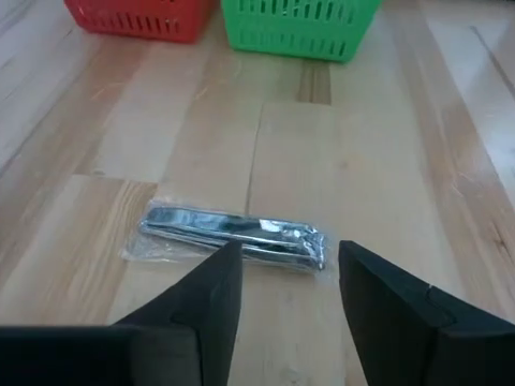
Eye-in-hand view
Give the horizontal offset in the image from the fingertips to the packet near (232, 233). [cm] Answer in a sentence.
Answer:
Relative to the jaws, the side-to-side position of the packet near (232, 233) is 2.4 cm to the left.
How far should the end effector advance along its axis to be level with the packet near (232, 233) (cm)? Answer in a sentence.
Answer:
The remaining forward travel before the fingers are even with the packet near (232, 233) is 3.5 cm.
